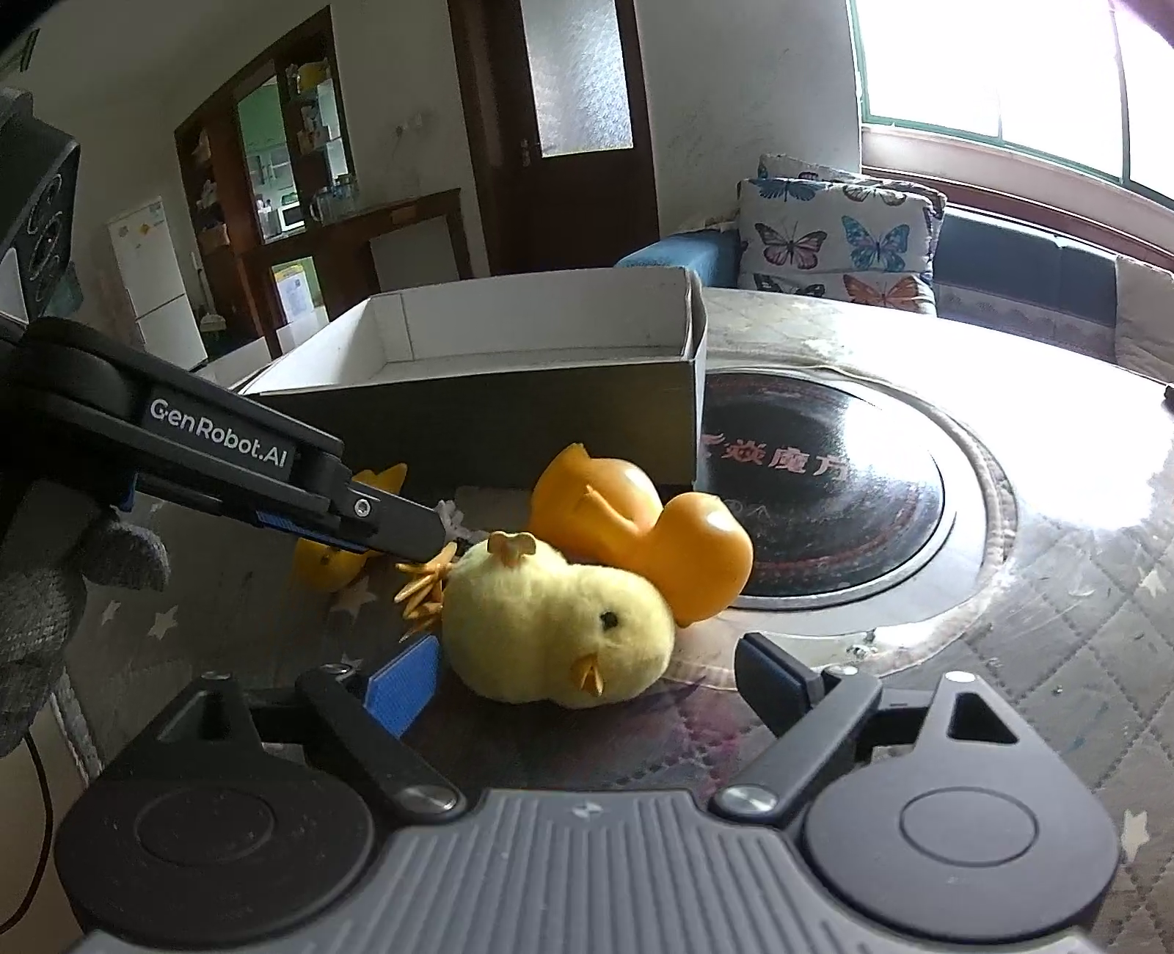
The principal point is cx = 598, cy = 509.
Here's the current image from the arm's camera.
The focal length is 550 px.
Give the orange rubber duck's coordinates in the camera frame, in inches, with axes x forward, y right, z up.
(7.7, 0.9, -0.4)
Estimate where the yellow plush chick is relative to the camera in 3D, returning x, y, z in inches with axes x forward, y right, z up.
(6.1, -0.3, -1.4)
